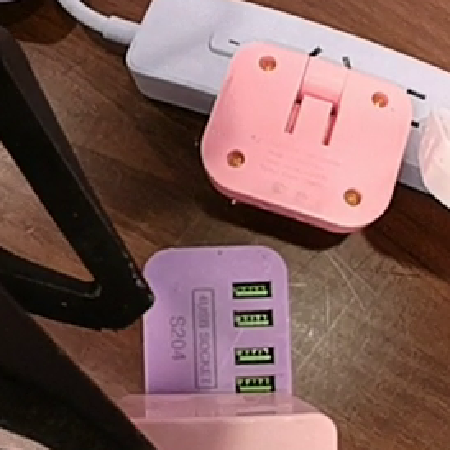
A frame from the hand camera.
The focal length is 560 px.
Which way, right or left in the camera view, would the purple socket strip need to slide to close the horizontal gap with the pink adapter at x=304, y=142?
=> right
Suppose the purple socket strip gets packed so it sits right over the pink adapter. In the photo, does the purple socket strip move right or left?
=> right
